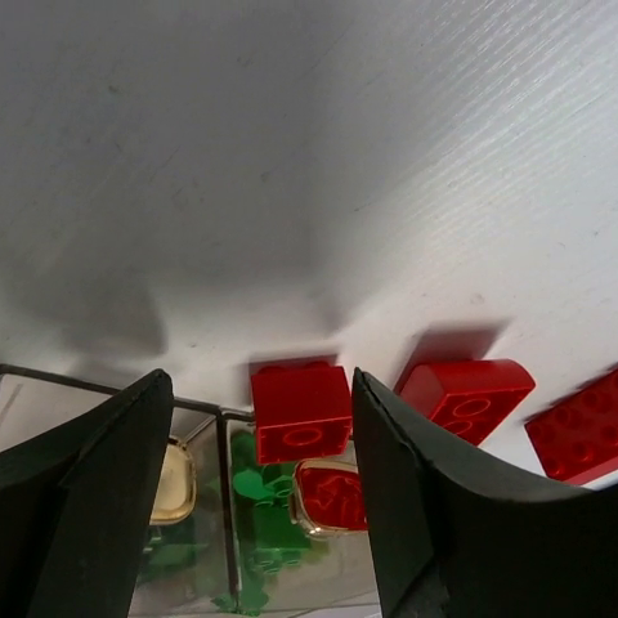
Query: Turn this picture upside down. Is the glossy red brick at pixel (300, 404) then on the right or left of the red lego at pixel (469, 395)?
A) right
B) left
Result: A
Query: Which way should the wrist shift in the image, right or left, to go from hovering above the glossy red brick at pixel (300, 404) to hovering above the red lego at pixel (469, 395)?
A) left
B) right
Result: B
